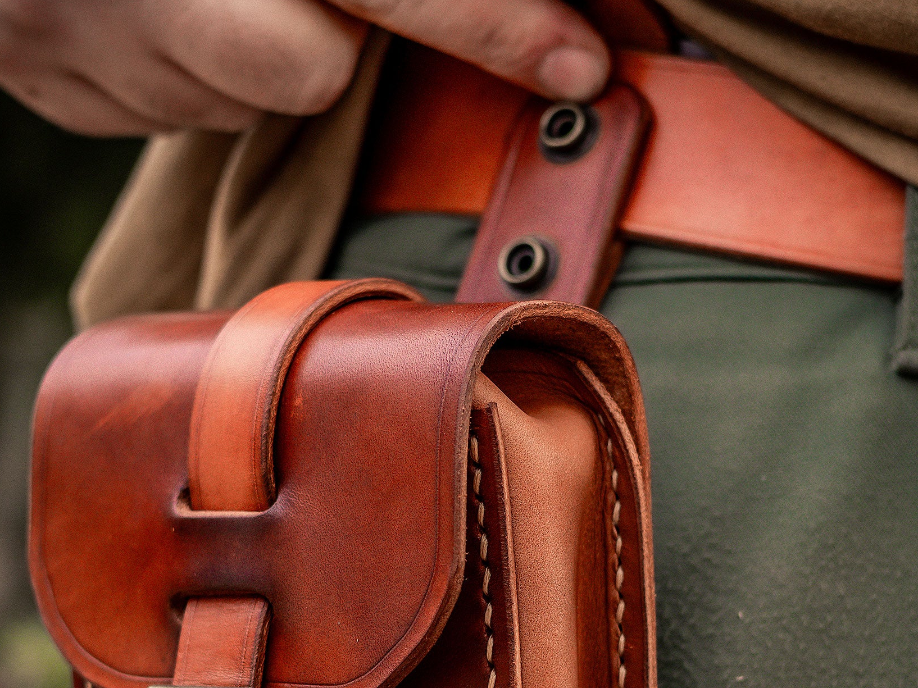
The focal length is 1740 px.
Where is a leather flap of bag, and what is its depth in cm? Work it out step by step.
Position in the image: (325, 505)
Edges: (34, 572), (632, 370)
Apparent size = √((632 - 34)² + (572 - 370)²) = 631 px
Actual size ≈ 10.9 cm
Depth = focal length · actual size / apparent size = 1740 · 10.9 / 631 = 30.1 cm
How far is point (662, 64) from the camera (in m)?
0.347
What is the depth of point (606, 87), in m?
0.350
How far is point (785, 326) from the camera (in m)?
0.327
